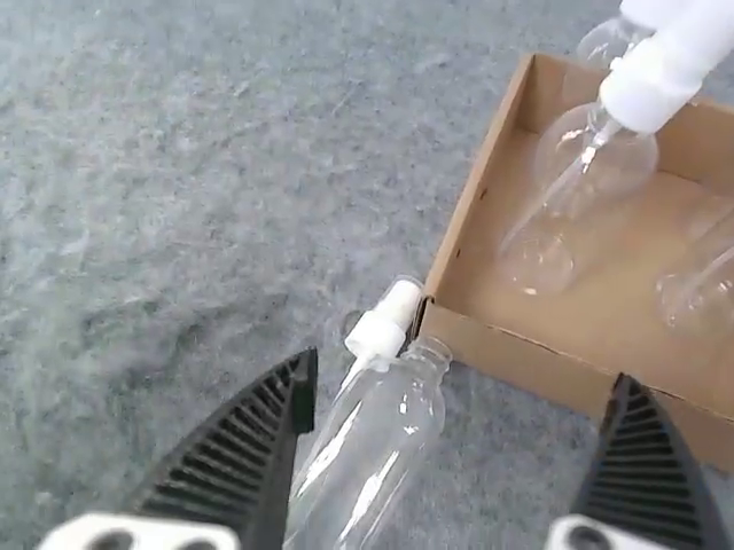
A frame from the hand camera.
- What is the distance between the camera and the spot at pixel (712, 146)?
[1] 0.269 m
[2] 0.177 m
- [1] 0.269 m
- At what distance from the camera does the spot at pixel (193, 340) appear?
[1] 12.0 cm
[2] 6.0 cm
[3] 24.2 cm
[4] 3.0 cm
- [3] 24.2 cm
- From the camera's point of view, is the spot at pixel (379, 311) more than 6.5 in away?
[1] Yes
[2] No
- [1] Yes
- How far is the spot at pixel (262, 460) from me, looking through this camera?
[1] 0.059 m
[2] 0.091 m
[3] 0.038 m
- [2] 0.091 m
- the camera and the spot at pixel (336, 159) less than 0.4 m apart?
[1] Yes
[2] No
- [1] Yes
